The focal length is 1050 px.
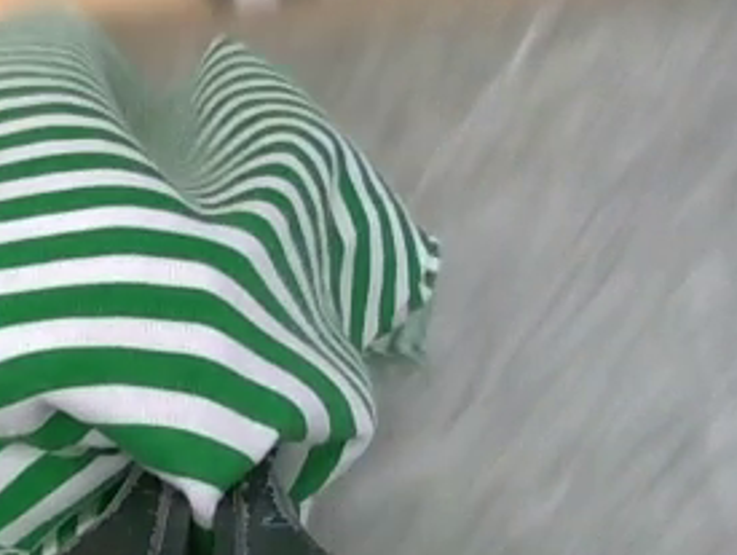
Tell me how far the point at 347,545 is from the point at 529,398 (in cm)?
10.4

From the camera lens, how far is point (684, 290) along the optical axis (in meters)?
0.499

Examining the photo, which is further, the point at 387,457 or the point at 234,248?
the point at 387,457

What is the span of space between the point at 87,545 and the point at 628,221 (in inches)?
17.09

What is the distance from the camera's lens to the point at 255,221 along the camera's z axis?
145 mm

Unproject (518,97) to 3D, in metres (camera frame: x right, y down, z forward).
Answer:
(0.069, -0.084, 0.505)

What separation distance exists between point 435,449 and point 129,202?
310 mm

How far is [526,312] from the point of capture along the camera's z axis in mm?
466

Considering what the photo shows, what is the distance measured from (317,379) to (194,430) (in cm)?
1.9

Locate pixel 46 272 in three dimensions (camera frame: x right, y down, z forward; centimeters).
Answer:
(-4.0, -0.1, 12.7)

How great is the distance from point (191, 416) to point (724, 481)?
0.396 meters

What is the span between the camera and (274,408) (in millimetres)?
127

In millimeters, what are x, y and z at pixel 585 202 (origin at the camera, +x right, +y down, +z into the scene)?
(99, -34, 497)

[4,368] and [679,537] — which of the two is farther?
[679,537]

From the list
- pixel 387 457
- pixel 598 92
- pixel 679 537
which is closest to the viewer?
pixel 387 457

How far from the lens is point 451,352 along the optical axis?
1.465 ft

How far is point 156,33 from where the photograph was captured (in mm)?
424

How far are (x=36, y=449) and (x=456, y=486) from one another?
311 millimetres

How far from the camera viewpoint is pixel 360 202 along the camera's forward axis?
0.185 metres

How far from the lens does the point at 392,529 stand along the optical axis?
16.18 inches

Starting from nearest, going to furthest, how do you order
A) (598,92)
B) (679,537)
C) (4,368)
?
(4,368) < (679,537) < (598,92)

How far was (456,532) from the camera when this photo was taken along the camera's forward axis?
1.376 feet
